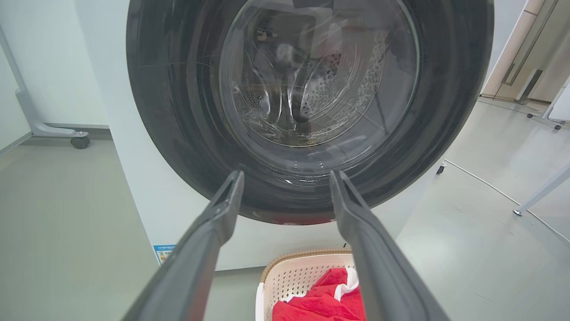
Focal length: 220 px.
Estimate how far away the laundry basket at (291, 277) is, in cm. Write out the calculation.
True size ≈ 21.4 cm
Endpoints: (255, 301), (338, 248)
Size in the image = √((338 - 255)² + (301 - 248)²) = 98 px
Distance from the camera = focal length × true size / size in the image = 220 × 21.4 / 98 = 48.0 cm
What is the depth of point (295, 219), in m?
0.476
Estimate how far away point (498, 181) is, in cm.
133.1
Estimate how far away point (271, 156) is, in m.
0.433
